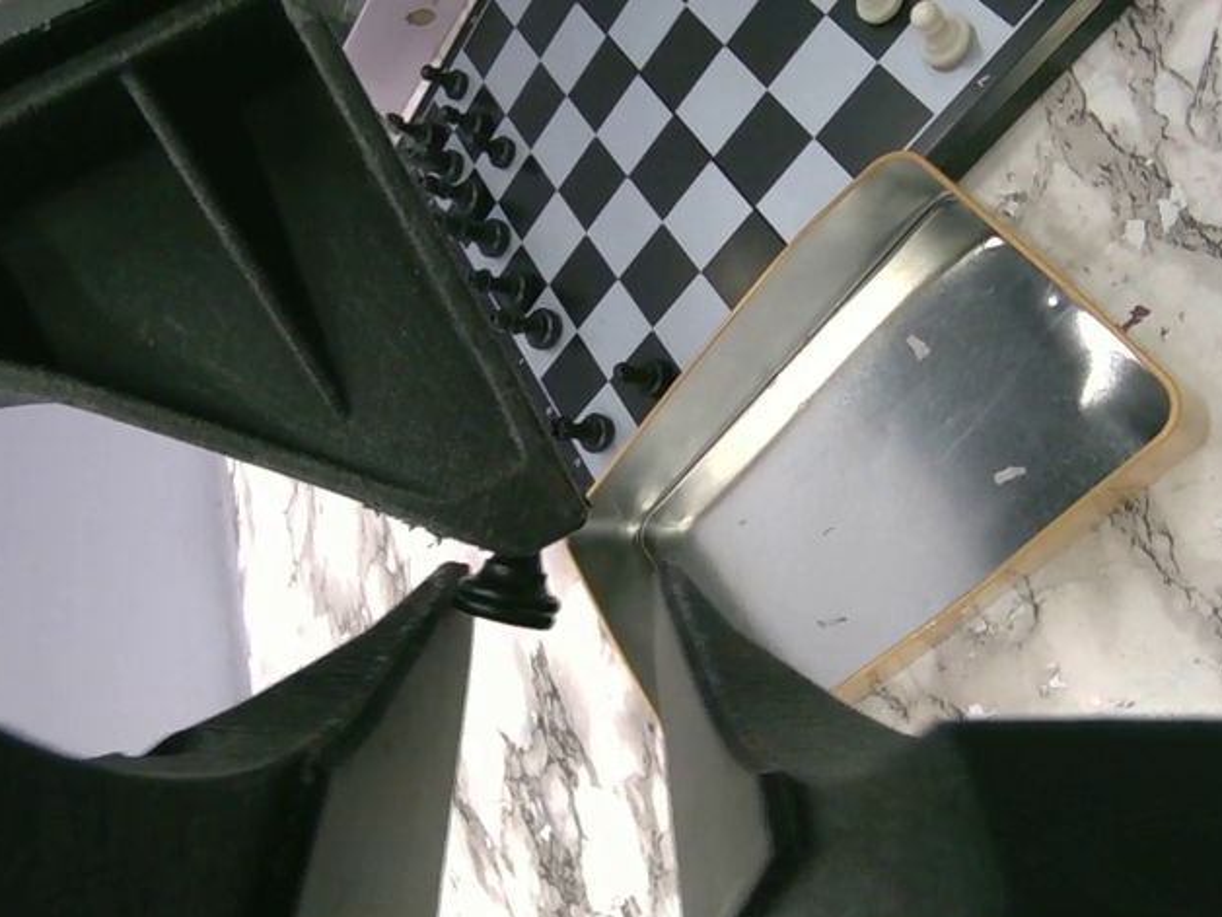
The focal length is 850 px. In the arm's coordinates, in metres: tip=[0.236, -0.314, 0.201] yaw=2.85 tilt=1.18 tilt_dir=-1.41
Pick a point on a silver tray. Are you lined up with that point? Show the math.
Silver tray: pixel (919, 417)
Going straight down, the gripper lands at: (971, 578)
Error right in the picture ≈ -0.013 m
Error up in the picture ≈ 0.054 m
Picture right, in the arm's axes = (cos(yaw), sin(yaw)) = (cos(2.85), sin(2.85)) = (-0.958, 0.287)
Picture up, in the arm's axes = (-sin(yaw), cos(yaw)) = (-0.287, -0.958)
Move = error right × picture right + error up × picture up = -0.013 × (-0.958, 0.287) + 0.054 × (-0.287, -0.958) = (-0.003, -0.055) m
New position = tip + move = (0.236, -0.314) + (-0.003, -0.055) = (0.233, -0.369) m
Distance to move = √((-0.003)² + (-0.055)²) = 0.055 m
Lined up (within 0.02 m)? 0.055 ≥ 0.02, so no
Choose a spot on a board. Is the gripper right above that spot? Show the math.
Board: pixel (695, 115)
Going straight down, the gripper lands at: (971, 578)
Error right in the picture ≈ -0.092 m
Error up in the picture ≈ 0.188 m
Picture right, in the arm's axes = (cos(yaw), sin(yaw)) = (cos(2.85), sin(2.85)) = (-0.958, 0.287)
Picture up, in the arm's axes = (-sin(yaw), cos(yaw)) = (-0.287, -0.958)
Move = error right × picture right + error up × picture up = -0.092 × (-0.958, 0.287) + 0.188 × (-0.287, -0.958) = (0.034, -0.207) m
New position = tip + move = (0.236, -0.314) + (0.034, -0.207) = (0.270, -0.521) m
Distance to move = √(0.034² + (-0.207)²) = 0.210 m
Lined up (within 0.02 m)? 0.210 ≥ 0.02, so no
